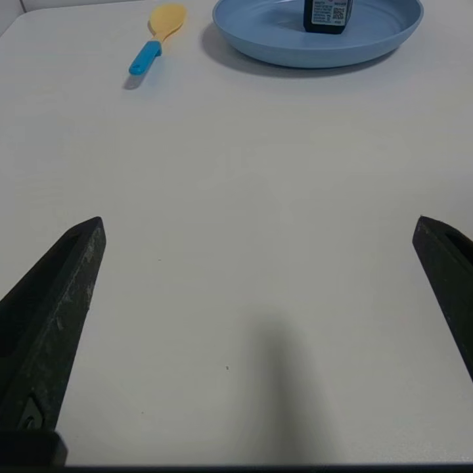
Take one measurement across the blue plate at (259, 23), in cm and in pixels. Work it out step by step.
Physical span ≈ 16.1 cm
Opposite edges: (222, 34), (410, 34)
Span in pixels = 410 − 222 = 188 px
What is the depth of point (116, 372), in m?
0.186
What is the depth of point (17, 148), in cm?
31.8
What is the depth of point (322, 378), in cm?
17.8
